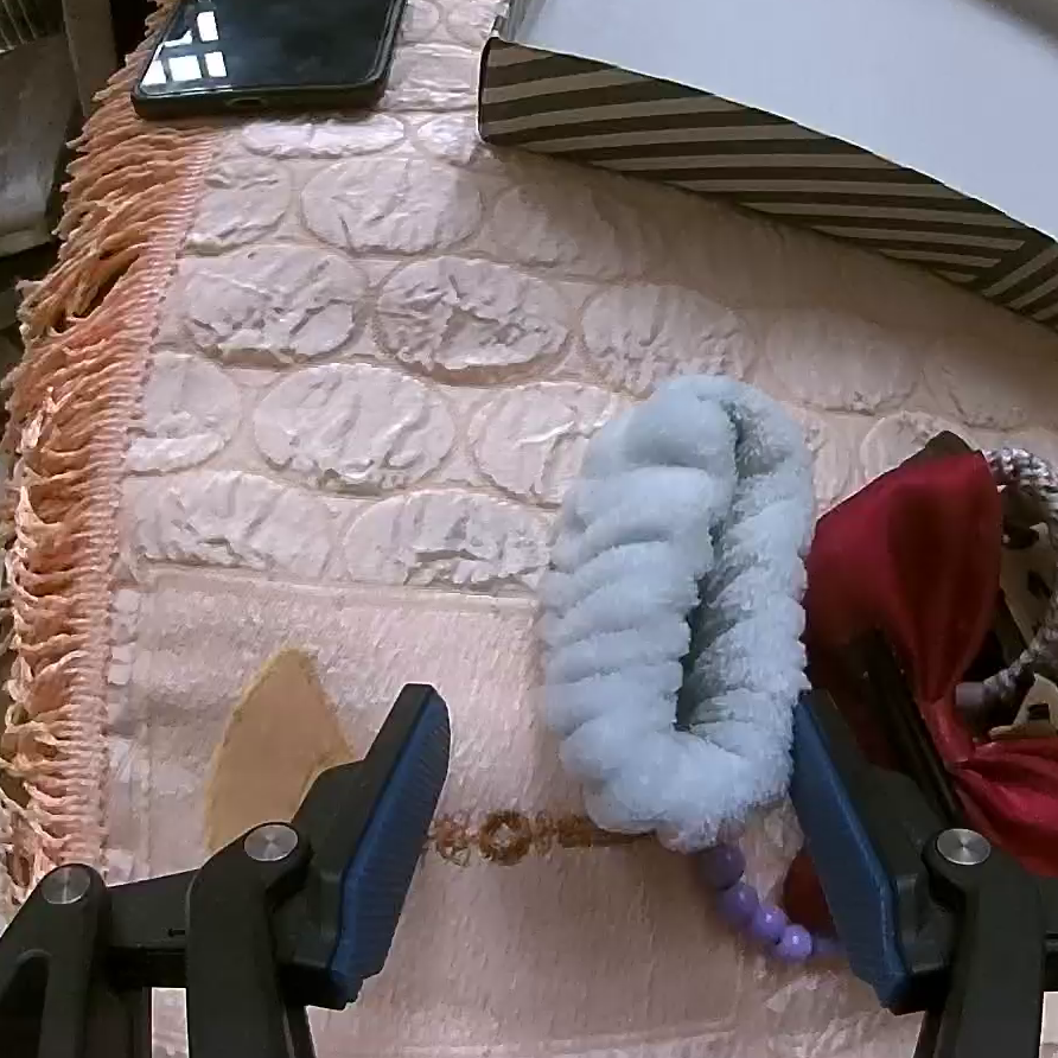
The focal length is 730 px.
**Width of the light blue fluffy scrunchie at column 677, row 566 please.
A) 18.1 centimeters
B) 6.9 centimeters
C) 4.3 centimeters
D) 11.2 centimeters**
C)

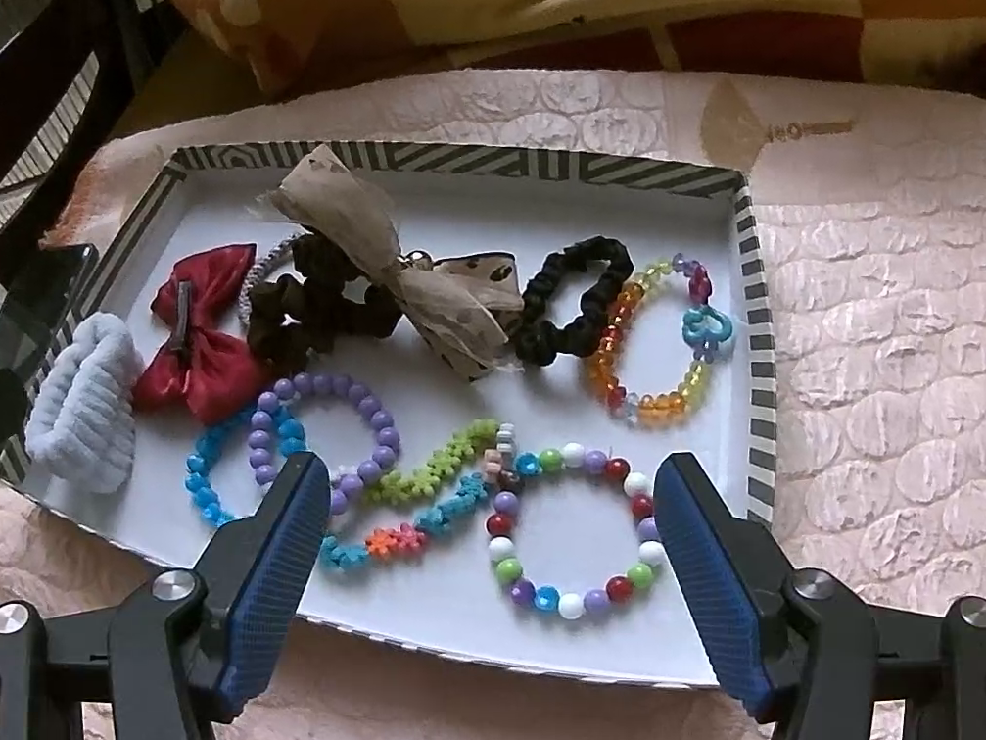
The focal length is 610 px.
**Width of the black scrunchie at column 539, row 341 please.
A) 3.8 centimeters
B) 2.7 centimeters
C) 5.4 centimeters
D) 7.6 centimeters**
A)

